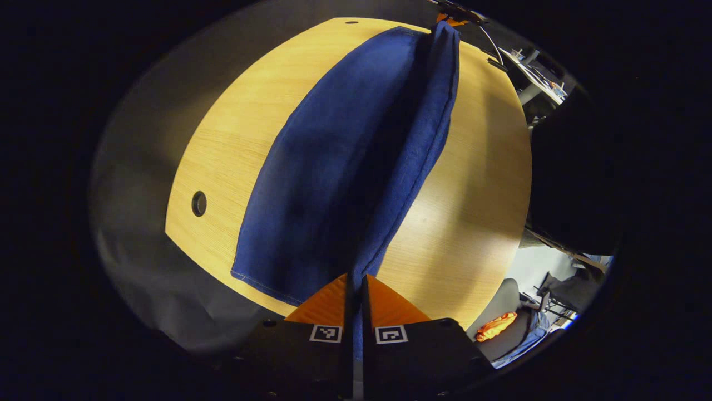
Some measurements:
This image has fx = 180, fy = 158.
Along the camera's viewing axis, the desk at <478, 223> is 18 centimeters out.
Along the camera's viewing axis, point <237, 135> is 21 centimeters out.
The camera sees point <397, 310> at a depth of 8 centimeters.
Relative to the camera, point <268, 298> sits at a depth of 20 centimeters.
The range from the camera to point <480, 155> is 18 centimeters.
Looking through the camera, point <469, 215> is about 18 centimeters away.
The actual distance between the desk at <478, 223> and point <480, 155> is close to 10 centimeters.
